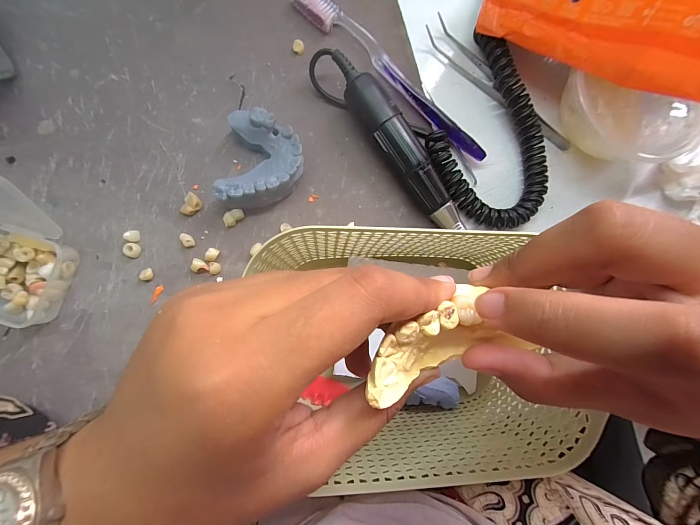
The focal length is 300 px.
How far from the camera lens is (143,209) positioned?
20.9cm

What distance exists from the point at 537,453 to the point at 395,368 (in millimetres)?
109

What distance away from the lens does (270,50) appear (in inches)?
9.02

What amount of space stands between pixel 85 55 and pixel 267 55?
0.410 ft

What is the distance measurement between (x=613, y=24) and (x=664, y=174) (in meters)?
0.136

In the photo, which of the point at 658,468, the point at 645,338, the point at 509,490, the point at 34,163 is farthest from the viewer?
the point at 658,468

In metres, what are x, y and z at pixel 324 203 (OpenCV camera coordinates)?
(-0.019, -0.044, 0.222)

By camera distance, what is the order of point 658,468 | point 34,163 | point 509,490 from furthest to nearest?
1. point 658,468
2. point 34,163
3. point 509,490

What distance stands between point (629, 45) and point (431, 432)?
0.880ft

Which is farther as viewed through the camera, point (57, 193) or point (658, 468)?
point (658, 468)

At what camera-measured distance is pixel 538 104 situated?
252 mm

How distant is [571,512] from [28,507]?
0.230m

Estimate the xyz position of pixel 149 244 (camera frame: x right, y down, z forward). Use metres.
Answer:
(-0.139, -0.013, 0.207)

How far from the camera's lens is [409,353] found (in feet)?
0.337

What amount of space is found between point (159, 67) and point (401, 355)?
0.849 ft

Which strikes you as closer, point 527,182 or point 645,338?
point 645,338

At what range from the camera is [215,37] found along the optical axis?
0.227 metres

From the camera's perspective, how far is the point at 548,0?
183 millimetres

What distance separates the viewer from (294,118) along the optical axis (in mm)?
225

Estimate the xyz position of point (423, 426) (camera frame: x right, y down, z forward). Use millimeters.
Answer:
(45, 100, 182)

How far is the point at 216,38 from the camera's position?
0.227m

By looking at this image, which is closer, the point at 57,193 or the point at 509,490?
the point at 509,490

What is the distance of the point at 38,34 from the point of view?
210 millimetres
